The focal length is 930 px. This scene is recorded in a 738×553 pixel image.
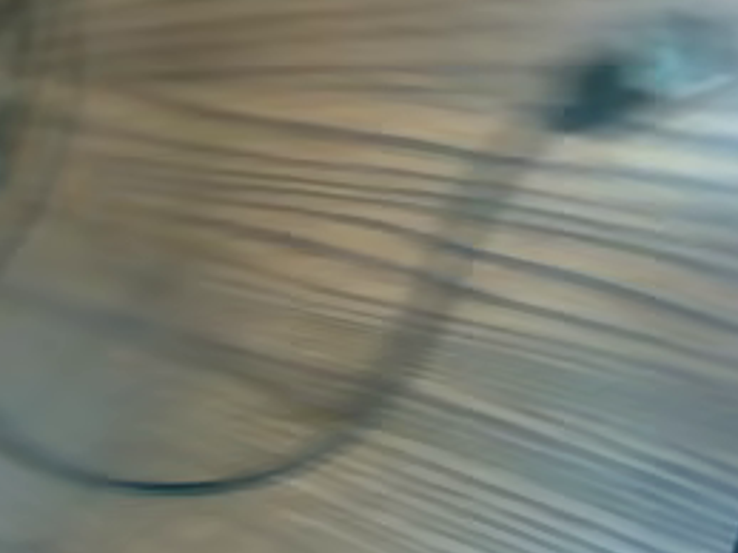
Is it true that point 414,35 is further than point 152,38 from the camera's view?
No

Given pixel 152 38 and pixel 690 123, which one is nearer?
pixel 690 123

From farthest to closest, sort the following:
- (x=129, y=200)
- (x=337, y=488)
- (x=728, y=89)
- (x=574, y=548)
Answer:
(x=129, y=200) → (x=337, y=488) → (x=574, y=548) → (x=728, y=89)

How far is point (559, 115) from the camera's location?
205 mm

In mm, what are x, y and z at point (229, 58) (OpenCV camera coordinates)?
(-39, -61, 252)

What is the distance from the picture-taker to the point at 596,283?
0.206m

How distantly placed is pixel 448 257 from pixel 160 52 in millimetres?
110

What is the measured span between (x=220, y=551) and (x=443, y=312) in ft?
0.361

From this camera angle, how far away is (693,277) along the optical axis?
19.5cm

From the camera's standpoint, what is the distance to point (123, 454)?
0.980 ft

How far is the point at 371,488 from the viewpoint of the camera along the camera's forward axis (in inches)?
9.70

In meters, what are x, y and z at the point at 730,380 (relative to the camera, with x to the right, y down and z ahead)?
(0.072, 0.020, 0.194)

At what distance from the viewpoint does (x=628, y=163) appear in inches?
7.82

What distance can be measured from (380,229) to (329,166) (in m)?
0.022

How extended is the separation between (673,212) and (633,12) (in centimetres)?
4.2

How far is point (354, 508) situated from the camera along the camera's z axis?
25.1 centimetres

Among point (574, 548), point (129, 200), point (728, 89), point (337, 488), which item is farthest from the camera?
point (129, 200)

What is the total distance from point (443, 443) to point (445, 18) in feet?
0.337

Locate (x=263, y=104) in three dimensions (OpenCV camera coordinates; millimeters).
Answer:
(-29, -47, 248)

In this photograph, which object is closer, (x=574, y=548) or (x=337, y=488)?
(x=574, y=548)

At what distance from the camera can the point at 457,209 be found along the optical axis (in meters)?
0.222

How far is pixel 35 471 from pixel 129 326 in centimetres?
7.8

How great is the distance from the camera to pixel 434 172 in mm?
224
